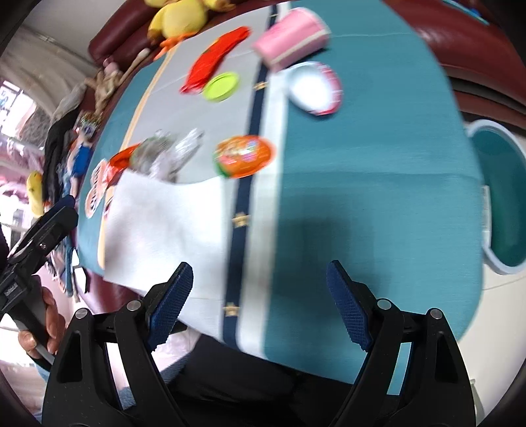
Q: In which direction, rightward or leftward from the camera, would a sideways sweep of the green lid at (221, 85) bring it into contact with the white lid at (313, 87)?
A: rightward
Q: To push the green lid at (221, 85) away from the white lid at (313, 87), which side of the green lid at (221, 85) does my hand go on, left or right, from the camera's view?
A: right
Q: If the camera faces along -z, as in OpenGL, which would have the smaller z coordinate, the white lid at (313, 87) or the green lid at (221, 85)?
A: the green lid
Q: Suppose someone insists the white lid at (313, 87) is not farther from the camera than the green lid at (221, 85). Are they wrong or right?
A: right
